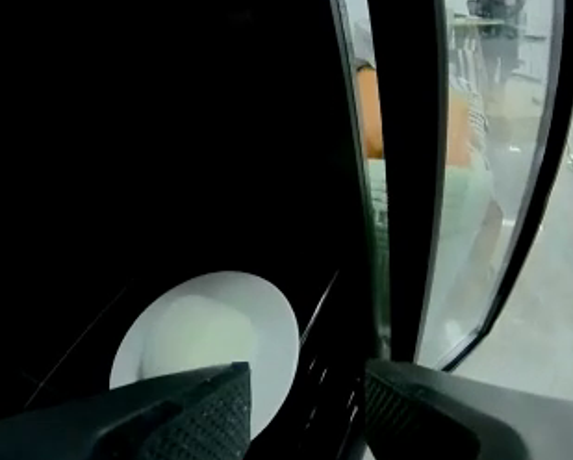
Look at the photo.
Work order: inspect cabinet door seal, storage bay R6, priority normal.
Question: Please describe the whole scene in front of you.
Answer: Your two textured gripper fingers reach in from the bottom towards a very dark interior, where a pale round item rests. To the right is a black-framed glass panel that looks like an open door. Beyond it is a brighter room with a light floor and some blurry shapes.

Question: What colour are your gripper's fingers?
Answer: They are dark grey to black.

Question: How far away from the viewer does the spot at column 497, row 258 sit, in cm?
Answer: 49.8 cm

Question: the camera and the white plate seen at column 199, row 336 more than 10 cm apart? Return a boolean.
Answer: true

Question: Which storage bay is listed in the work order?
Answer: Bay R6

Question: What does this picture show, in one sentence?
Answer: A round, pale dish-like object sits in a dark space just beyond the gripper's fingers, with a glass-paned door standing open on the right.

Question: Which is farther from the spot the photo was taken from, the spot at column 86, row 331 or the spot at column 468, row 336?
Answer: the spot at column 468, row 336

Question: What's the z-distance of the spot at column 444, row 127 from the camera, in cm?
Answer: 15.6 cm

